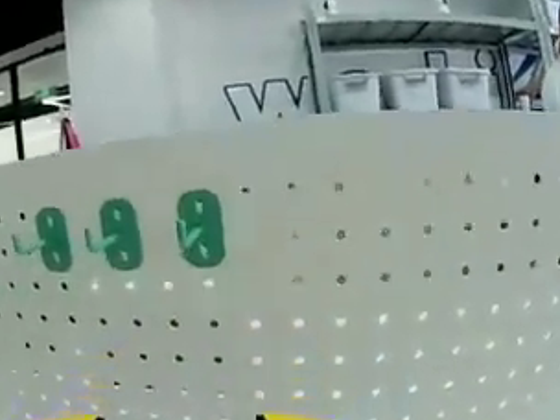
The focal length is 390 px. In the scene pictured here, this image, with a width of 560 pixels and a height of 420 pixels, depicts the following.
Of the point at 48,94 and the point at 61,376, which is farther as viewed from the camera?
the point at 48,94

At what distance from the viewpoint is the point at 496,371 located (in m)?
0.220

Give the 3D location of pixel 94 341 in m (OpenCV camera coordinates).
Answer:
(-0.124, 0.091, 0.234)

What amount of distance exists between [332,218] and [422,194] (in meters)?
0.053

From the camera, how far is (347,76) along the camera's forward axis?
6.595 feet

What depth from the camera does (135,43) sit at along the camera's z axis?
231.0cm

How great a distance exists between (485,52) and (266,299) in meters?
2.976

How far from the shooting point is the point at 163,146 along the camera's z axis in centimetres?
21.1

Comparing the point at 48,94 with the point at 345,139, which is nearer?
the point at 345,139

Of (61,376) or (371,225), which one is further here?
(61,376)

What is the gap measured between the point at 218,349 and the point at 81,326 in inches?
3.85

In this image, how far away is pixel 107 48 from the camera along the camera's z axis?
2321mm

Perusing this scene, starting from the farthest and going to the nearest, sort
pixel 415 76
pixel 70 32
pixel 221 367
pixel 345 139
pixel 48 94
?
pixel 48 94 > pixel 70 32 > pixel 415 76 > pixel 221 367 > pixel 345 139

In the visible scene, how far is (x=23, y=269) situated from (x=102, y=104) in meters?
2.487

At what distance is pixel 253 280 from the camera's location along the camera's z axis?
22.0 cm

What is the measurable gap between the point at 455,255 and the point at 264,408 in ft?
0.503

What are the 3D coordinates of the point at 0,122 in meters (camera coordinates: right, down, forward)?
(-2.751, -0.964, 3.137)

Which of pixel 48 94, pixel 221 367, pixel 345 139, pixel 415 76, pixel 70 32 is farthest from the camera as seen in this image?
pixel 48 94

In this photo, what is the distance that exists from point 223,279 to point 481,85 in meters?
2.195

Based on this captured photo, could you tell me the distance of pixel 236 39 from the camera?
2.532 metres

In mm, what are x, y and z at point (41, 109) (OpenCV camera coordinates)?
(-2184, -1005, 3090)

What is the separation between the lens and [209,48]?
2.549 m

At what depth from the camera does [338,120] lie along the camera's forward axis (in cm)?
20.4
